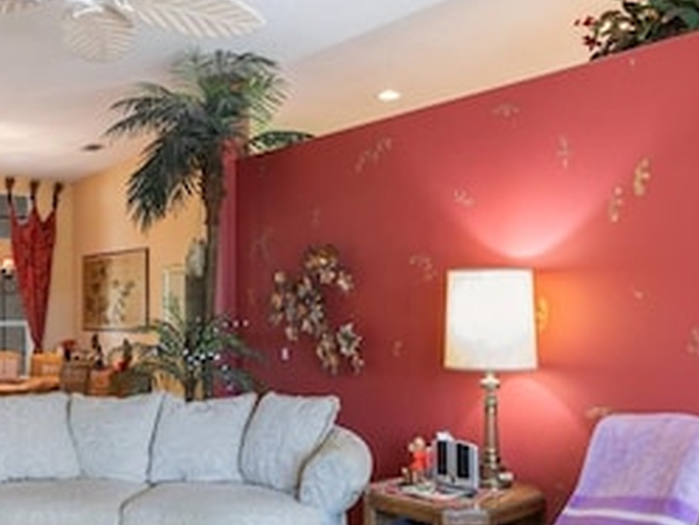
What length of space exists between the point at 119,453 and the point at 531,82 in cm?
268

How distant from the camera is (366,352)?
4.48m

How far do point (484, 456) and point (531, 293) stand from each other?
0.77 m

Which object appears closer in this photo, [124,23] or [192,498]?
[124,23]

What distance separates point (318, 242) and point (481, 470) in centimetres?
179

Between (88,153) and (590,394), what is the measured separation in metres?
5.97

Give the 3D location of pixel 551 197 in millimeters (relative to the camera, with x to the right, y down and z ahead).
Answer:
(851, -270, 3583)

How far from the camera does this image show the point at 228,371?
487 cm

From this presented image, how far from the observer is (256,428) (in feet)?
13.1

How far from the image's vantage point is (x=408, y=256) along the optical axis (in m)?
4.27

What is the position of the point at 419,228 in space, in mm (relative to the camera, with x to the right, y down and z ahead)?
(341, -166, 4207)

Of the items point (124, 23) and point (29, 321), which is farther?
point (29, 321)

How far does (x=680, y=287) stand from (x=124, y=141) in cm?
556

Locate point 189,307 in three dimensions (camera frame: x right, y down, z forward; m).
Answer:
(-1.25, 0.35, 6.08)

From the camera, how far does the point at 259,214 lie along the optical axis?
17.3 ft

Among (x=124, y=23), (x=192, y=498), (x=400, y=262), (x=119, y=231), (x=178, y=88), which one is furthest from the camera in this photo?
(x=119, y=231)

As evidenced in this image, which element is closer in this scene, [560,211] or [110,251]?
[560,211]

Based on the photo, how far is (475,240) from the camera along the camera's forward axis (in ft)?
12.9

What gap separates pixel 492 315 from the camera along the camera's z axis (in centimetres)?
333

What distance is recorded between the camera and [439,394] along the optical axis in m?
4.11

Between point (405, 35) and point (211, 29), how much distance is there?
77.8 inches

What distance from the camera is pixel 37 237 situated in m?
9.12

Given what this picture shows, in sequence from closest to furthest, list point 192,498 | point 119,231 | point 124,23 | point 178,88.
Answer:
point 124,23 < point 192,498 < point 178,88 < point 119,231
